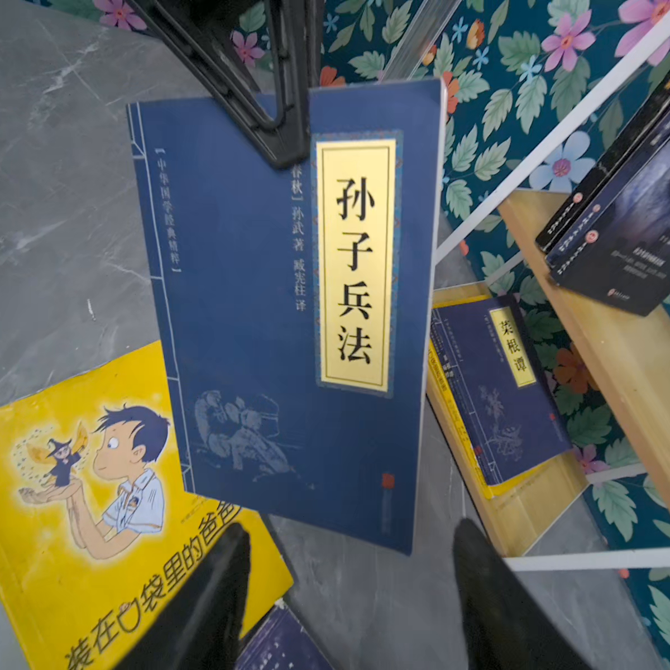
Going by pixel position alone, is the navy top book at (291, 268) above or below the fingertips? above
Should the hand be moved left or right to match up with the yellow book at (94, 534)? left
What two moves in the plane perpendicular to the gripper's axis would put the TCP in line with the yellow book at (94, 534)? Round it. left: 6 inches and down: 5 inches
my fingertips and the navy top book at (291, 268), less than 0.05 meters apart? no
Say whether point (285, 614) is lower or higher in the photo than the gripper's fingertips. lower
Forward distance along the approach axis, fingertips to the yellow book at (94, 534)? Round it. approx. 4 inches
